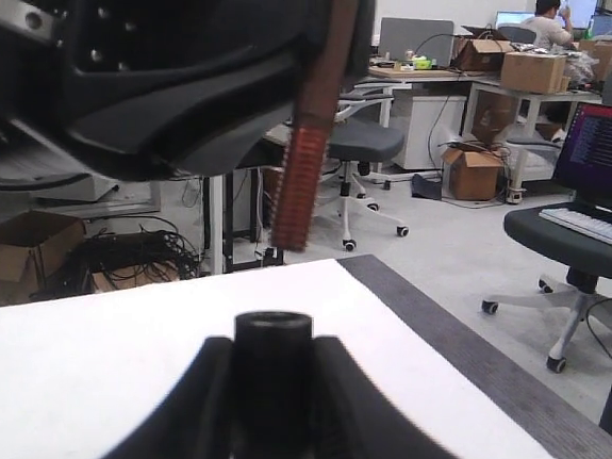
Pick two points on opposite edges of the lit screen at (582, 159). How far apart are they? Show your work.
True size ≈ 30.6 cm
Edges: (582, 103), (582, 192)
Apparent size = 192 − 103 = 89 px
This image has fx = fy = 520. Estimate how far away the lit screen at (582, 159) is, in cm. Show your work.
Distance = focal length × true size / apparent size = 520 × 30.6 / 89 = 178.8 cm
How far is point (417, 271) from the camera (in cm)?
227.8
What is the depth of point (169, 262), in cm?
193.9
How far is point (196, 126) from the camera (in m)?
0.138
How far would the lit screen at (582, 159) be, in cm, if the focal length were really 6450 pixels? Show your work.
Distance = focal length × true size / apparent size = 6450 × 30.6 / 89 = 2217.6 cm
